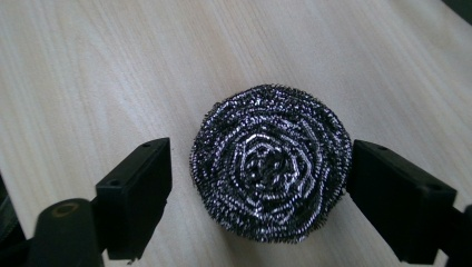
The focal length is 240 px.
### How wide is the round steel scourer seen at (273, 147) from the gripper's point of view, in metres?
0.058 metres

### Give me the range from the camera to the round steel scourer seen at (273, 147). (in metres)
0.085 metres

